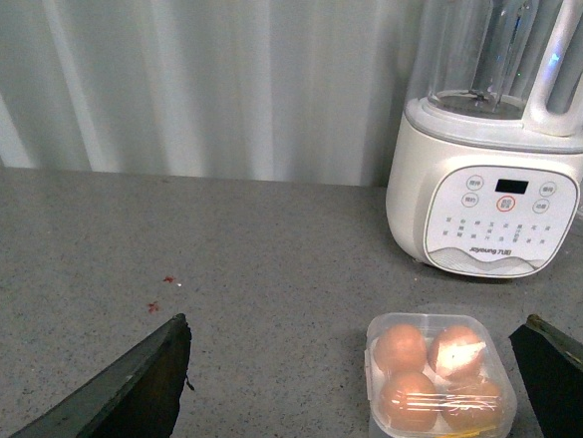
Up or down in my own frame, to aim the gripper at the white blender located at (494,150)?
In the tool frame, pointing straight at the white blender located at (494,150) requires the gripper to move down.
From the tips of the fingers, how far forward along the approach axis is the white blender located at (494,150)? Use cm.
Roughly 30.6 cm ahead of the tips.
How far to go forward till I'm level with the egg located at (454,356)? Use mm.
Estimated 149 mm.
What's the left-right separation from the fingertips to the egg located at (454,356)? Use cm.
10.0 cm right to line up with the egg located at (454,356).
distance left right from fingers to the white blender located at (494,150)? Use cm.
About 16.7 cm right.
